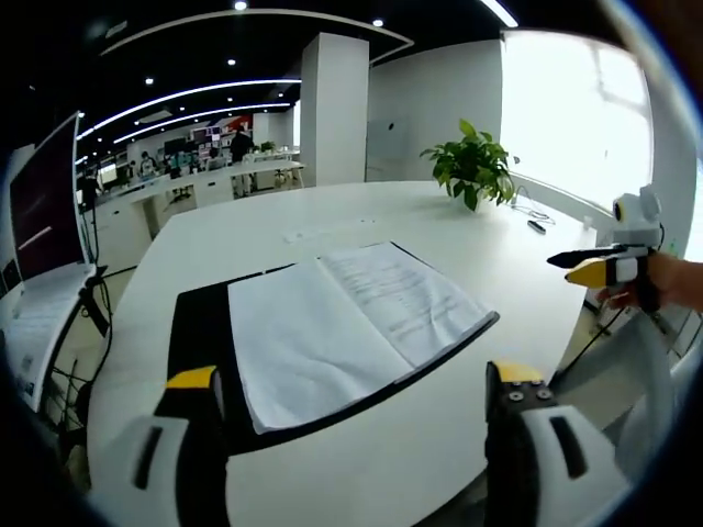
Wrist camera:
camera depth of the point at (424, 182) - 1.41 meters
the point at (332, 458) z-depth - 0.16 meters
camera depth of the point at (405, 145) - 3.00 meters
the point at (443, 120) depth value - 2.38 meters
